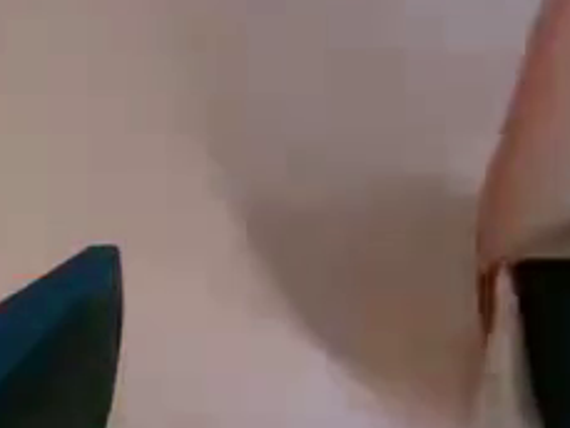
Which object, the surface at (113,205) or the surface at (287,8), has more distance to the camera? The surface at (113,205).
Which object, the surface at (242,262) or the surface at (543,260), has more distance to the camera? The surface at (242,262).
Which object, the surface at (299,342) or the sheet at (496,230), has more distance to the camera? The surface at (299,342).
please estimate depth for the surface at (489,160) 10.5 centimetres.
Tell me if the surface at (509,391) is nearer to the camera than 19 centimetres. Yes.
